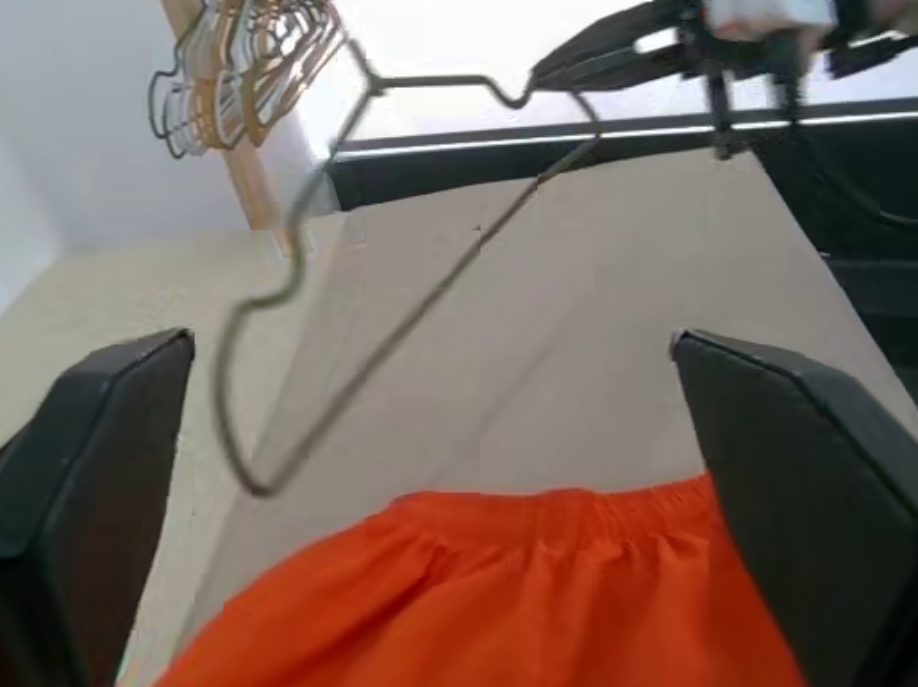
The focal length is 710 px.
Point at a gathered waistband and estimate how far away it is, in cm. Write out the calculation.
Location: (567, 516)
Edge pixels: (544, 493), (547, 543)
Size in pixels = sqrt((547 - 544)**2 + (543 - 493)**2) = 50 px
True size ~ 2.7 cm
Distance = focal length * true size / size in pixels = 710 * 2.7 / 50 = 38.3 cm
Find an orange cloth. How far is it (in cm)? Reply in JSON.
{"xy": [558, 602], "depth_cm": 32.3}
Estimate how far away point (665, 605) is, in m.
0.305
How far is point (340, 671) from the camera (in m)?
0.308
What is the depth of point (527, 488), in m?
0.404
